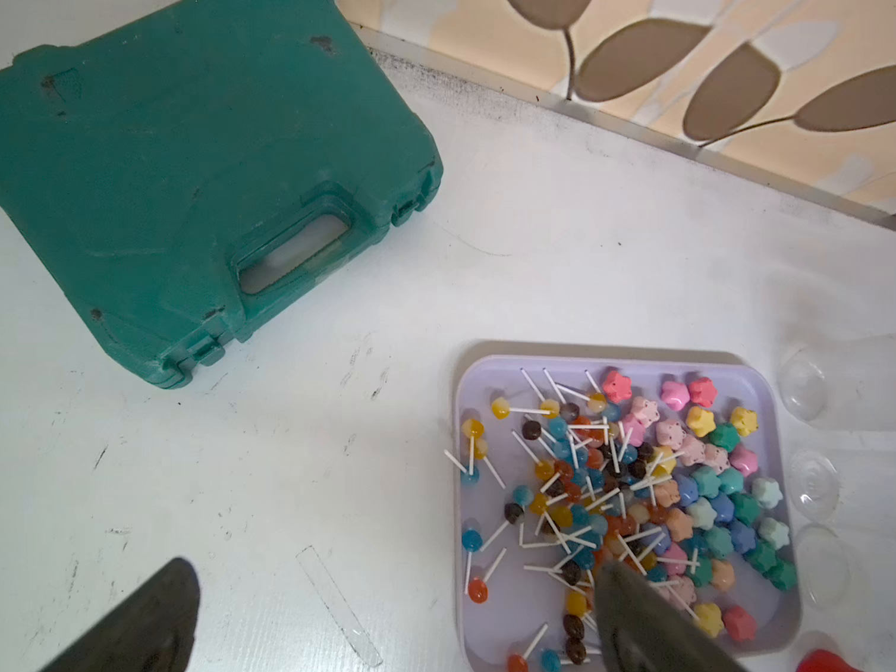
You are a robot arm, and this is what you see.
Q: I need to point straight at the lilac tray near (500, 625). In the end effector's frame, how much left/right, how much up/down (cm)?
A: right by 7 cm / down by 21 cm
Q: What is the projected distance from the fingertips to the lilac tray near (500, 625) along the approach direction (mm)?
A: 114 mm
